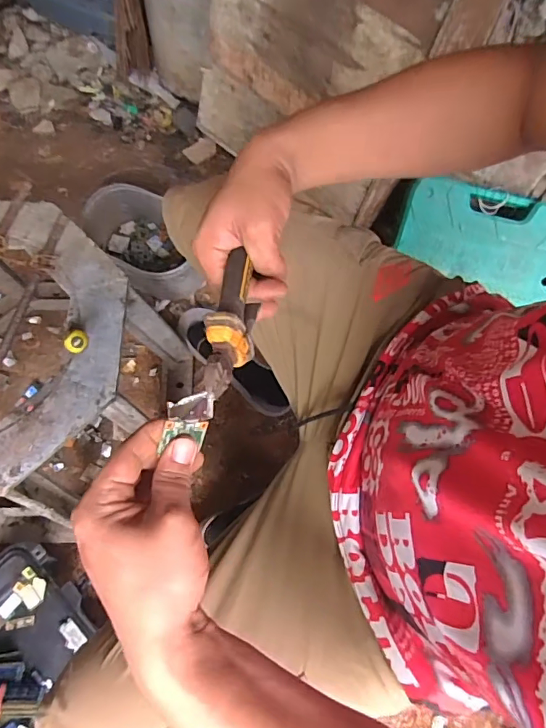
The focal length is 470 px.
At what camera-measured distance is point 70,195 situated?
1063mm

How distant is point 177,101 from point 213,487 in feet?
3.41

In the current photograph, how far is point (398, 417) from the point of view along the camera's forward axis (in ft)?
1.15

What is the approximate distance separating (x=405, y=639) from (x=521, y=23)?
0.90m

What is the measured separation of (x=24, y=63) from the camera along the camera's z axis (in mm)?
1242

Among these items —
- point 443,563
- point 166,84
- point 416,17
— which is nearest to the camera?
point 443,563

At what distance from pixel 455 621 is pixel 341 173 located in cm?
31.4

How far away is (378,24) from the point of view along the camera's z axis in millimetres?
724

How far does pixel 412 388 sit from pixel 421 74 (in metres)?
0.22

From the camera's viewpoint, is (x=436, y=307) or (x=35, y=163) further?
(x=35, y=163)

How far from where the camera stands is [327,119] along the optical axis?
1.101ft

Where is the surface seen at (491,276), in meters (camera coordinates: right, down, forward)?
(0.425, -0.173, 0.943)

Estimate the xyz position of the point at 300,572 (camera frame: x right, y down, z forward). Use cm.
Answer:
(2.2, 18.2, 41.4)

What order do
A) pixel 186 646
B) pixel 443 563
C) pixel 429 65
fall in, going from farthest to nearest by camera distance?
pixel 429 65, pixel 443 563, pixel 186 646

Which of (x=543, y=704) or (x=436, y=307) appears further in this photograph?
(x=436, y=307)

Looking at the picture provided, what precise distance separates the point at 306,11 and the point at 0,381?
2.893ft

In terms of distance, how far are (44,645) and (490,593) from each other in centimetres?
78.5

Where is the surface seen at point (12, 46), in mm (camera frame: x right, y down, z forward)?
(-734, -888, 1264)

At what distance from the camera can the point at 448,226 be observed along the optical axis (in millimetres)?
928

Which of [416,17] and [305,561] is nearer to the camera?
[305,561]

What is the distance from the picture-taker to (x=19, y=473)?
518 mm

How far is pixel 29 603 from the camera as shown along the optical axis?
78.3cm

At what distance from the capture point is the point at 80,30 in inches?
48.94
